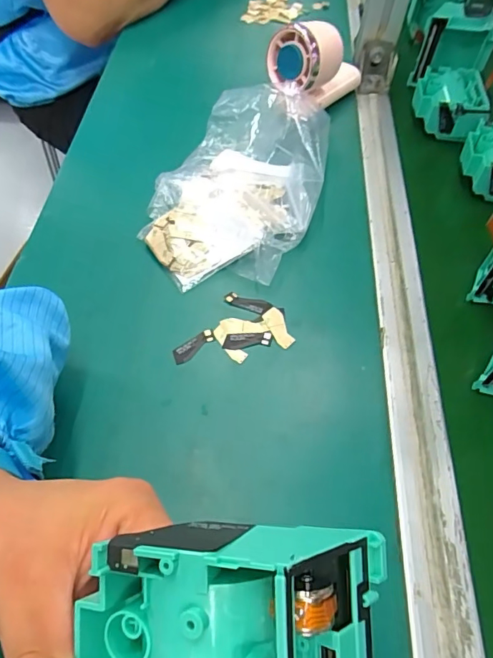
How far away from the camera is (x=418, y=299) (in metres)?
0.386

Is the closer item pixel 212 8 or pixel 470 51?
pixel 470 51

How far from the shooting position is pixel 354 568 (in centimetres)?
12.3

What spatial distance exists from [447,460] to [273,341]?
142 millimetres

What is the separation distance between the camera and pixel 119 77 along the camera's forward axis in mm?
619

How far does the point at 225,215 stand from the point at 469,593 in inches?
12.64

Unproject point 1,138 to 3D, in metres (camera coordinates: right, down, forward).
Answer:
(-0.922, -0.705, 1.763)

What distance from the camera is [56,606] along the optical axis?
5.27 inches

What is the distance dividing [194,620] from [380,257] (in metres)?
0.357

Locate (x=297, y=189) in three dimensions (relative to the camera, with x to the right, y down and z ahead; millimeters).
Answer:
(43, -120, 424)

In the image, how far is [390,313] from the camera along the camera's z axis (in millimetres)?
378

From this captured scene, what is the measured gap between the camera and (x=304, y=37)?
471 mm

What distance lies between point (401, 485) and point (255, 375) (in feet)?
0.393

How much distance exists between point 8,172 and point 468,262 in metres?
1.876

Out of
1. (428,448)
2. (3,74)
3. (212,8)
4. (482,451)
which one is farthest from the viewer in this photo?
(3,74)

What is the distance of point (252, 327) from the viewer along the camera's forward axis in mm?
361

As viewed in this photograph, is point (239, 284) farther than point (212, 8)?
No

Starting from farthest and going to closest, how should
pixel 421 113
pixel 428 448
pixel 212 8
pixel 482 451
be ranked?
pixel 212 8
pixel 421 113
pixel 482 451
pixel 428 448

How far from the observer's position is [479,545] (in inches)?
13.27

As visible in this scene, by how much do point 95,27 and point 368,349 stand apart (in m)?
0.567

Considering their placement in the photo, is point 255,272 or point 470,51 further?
point 470,51

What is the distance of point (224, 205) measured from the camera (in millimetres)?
415

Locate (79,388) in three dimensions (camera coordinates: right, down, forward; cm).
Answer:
(-11.9, 4.3, 32.4)
